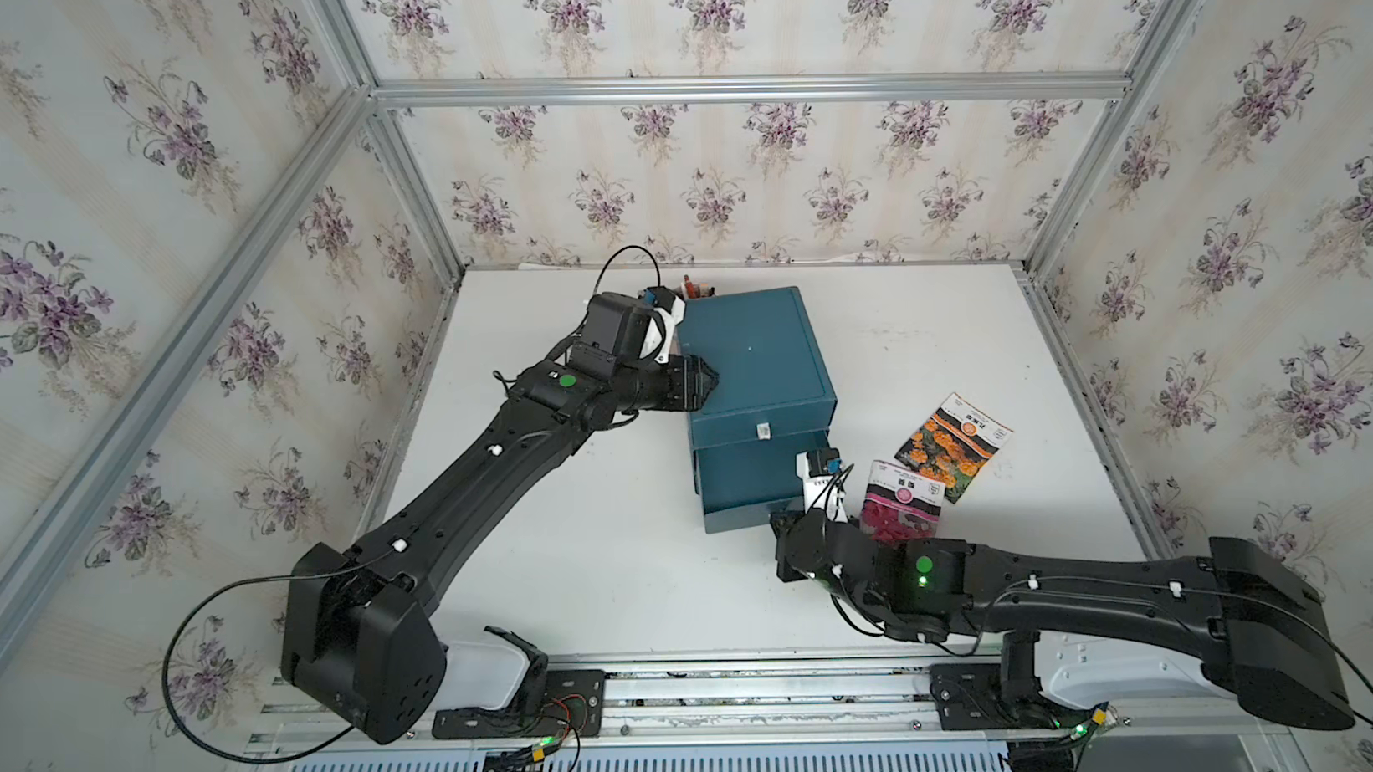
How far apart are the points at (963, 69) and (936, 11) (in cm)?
11.6
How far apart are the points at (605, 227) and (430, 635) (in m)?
0.868
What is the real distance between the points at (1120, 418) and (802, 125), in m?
0.736
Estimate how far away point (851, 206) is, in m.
1.177
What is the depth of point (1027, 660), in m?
0.652
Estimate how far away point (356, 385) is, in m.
0.955
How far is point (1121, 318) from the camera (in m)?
1.040
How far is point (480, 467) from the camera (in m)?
0.484
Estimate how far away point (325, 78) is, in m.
0.873
